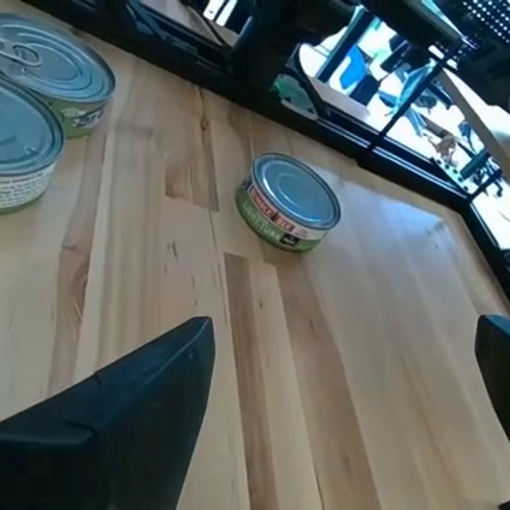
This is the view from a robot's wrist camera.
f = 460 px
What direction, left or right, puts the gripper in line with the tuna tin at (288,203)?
left
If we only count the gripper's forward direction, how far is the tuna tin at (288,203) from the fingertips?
10.2 inches
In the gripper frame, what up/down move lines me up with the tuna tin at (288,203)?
1.3 inches down
